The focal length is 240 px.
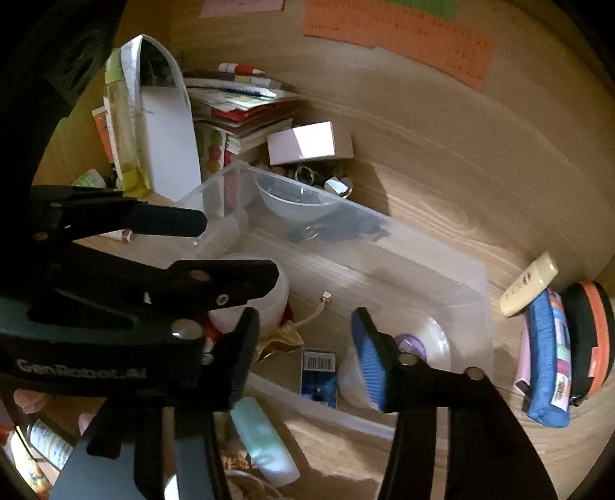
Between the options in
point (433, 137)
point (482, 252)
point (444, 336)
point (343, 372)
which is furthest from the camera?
point (482, 252)

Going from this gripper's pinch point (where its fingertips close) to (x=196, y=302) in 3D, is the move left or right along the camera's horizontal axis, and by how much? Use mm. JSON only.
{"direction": "left", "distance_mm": 34}

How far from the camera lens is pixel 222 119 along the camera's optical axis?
0.594 feet

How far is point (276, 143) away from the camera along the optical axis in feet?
0.713

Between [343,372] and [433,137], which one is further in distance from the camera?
[433,137]

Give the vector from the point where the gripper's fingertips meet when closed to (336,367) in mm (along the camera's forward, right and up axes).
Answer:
(37, 23, -49)

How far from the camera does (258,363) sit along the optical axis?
0.535 feet

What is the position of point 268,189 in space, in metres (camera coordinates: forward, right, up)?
(0.216, -0.033, 0.062)

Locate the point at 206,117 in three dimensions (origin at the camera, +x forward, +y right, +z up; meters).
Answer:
(0.179, -0.090, 0.127)

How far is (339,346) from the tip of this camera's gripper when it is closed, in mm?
72

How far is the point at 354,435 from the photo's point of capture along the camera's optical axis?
0.135 m

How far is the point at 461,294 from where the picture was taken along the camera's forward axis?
0.606 feet

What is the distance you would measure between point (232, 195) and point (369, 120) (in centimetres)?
16.8

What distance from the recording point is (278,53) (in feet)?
0.679

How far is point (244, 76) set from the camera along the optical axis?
0.665 ft

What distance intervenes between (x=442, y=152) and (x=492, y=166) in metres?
0.062

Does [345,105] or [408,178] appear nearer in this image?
[345,105]

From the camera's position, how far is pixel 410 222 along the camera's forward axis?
0.278m

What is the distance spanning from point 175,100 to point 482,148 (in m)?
0.305

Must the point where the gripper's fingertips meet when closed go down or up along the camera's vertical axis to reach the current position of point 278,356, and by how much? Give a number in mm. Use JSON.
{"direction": "down", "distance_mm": 41}

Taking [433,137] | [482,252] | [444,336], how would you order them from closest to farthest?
1. [444,336]
2. [433,137]
3. [482,252]

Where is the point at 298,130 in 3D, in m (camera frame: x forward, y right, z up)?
(0.202, -0.005, 0.118)

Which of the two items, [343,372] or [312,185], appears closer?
[343,372]

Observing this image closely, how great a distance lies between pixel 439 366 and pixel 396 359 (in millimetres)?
74

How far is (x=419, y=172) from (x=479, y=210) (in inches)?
3.42

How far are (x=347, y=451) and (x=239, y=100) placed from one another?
0.296 metres

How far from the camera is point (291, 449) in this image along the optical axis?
0.409ft
